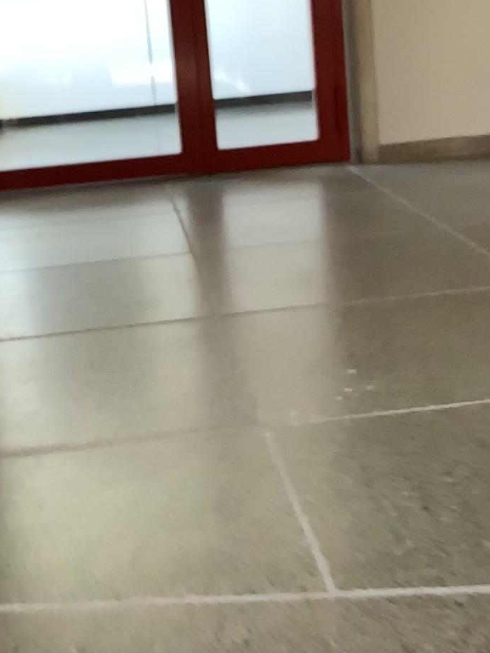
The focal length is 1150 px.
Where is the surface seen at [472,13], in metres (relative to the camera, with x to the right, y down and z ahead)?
(0.90, -1.23, 4.47)

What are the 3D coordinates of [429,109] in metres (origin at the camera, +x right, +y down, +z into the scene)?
(0.73, -0.86, 4.54)

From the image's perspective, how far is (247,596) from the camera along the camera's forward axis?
1.42 metres

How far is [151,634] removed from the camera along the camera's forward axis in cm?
135

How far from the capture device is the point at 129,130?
463 cm

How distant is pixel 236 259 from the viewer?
3032mm

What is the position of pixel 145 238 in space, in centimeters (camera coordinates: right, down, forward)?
(-29, -26, 339)

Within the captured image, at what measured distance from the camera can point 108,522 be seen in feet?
5.38

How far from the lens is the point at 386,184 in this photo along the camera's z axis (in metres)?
3.92

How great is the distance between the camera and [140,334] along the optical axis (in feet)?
8.10

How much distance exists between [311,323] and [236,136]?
8.03ft

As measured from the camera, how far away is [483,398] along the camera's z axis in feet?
6.45

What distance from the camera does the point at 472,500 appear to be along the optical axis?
161 cm

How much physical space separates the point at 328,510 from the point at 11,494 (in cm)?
48
